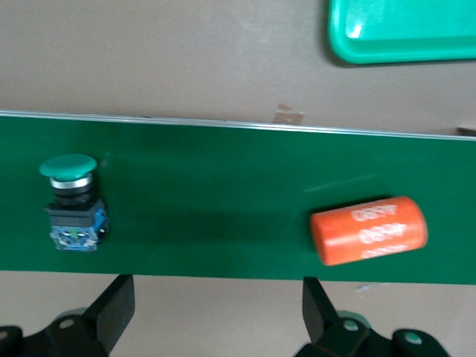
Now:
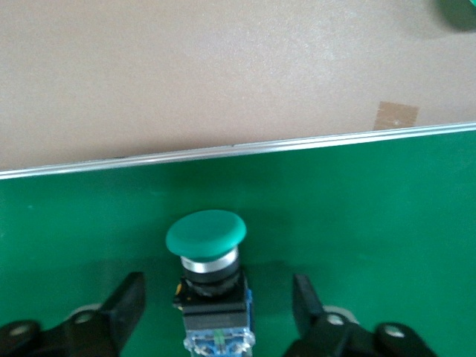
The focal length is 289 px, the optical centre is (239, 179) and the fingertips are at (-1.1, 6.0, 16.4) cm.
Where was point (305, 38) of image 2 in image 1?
[231, 50]
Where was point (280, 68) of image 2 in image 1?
[212, 68]
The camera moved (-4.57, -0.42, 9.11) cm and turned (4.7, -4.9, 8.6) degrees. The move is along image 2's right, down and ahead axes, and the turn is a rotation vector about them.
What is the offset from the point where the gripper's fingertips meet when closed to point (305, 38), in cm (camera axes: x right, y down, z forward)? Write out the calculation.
Same point in image 1: (231, 50)
Lens distortion: small
Without the rotation = (231, 50) rotated by (-4.7, 4.9, -8.6) degrees = (239, 78)
Shift in x = 239 − 305 = -66 px
Pixels from centre = 239 − 239 = 0 px
Depth = (focal length × move right − pixels from centre × move ahead) / shift = (289 × (-4.57) − 0 × 9.11) / (-66) = (-1320.73 − 0) / (-66) = -1320.73 / (-66) = 20.0 cm
Right of the camera = (x − centre x) × depth / focal length = (305 − 239) × 20.0 / 289 = 4.6 cm
Down from the camera = (y − centre y) × depth / focal length = (38 − 179) × 20.0 / 289 = -9.8 cm
Offset = (right, down, depth) − fingertips = (4.6, -9.8, 20.0) − (-1.1, 6.0, 16.4) = (5.7, -15.8, 3.6) cm
Between the fingers? no
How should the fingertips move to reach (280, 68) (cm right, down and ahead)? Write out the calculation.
Same point in image 1: (212, 68)
Lens distortion: small
Without the rotation = (212, 68) rotated by (-4.7, 4.9, -8.6) degrees = (223, 98)
Shift in x = 223 − 280 = -57 px
Pixels from centre = 223 − 239 = -16 px
Depth = (focal length × move right − pixels from centre × move ahead) / shift = (289 × (-4.57) − (-16) × 9.11) / (-57) = (-1320.73 − (-145.76)) / (-57) = -1174.97 / (-57) = 20.6 cm
Right of the camera = (x − centre x) × depth / focal length = (280 − 239) × 20.6 / 289 = 2.9 cm
Down from the camera = (y − centre y) × depth / focal length = (68 − 179) × 20.6 / 289 = -7.9 cm
Offset = (right, down, depth) − fingertips = (2.9, -7.9, 20.6) − (-1.1, 6.0, 16.4) = (4.0, -13.9, 4.2) cm
Between the fingers? no
